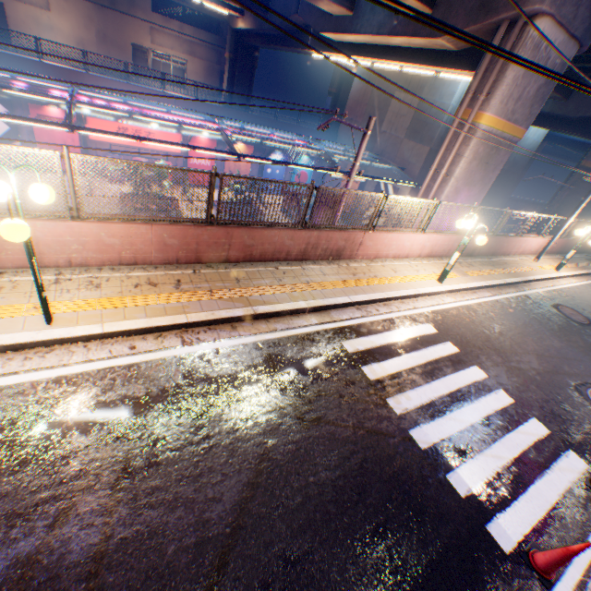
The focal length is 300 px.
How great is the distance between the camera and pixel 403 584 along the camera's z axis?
345cm

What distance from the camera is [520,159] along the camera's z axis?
1162 inches

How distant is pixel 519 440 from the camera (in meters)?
5.70

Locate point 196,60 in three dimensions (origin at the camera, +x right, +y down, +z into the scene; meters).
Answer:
(-13.07, -30.94, 38.91)

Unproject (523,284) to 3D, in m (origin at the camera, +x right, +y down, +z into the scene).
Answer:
(9.91, -0.46, 12.86)

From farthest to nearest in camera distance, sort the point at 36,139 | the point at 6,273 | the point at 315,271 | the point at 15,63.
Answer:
1. the point at 36,139
2. the point at 15,63
3. the point at 315,271
4. the point at 6,273

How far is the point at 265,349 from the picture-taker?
5875 millimetres

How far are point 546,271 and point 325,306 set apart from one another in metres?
13.9

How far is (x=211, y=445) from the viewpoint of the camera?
13.6ft

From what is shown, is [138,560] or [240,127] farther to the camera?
[240,127]

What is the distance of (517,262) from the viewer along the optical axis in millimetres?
14711

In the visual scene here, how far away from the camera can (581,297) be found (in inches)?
534

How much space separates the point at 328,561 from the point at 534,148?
39256 mm

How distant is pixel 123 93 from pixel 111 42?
68.3 feet

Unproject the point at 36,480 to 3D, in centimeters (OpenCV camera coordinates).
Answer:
(-293, 210, 335)

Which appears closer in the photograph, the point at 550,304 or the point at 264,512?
the point at 264,512

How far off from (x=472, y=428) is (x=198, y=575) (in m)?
5.07

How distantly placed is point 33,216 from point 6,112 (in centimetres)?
2366

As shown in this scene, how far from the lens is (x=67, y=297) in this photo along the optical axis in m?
5.35

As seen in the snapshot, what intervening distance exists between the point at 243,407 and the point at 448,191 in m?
12.4

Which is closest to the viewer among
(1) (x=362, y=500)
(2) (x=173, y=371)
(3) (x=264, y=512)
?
(3) (x=264, y=512)

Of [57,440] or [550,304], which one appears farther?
[550,304]

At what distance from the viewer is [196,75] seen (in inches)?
1569
